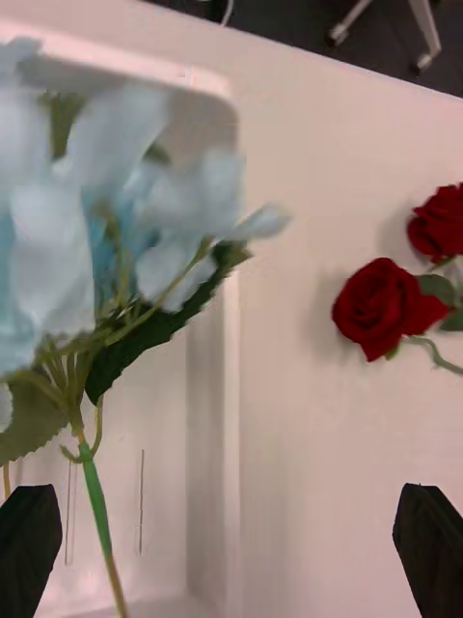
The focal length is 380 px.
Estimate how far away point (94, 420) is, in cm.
27.8
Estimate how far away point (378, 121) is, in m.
0.424
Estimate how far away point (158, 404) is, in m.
0.293
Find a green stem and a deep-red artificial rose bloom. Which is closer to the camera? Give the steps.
Green stem: at (434, 352), depth ≈ 40.5 cm
Deep-red artificial rose bloom: at (375, 307), depth ≈ 32.1 cm
Comparison: 32.1 < 40.5
Closer to the camera: deep-red artificial rose bloom
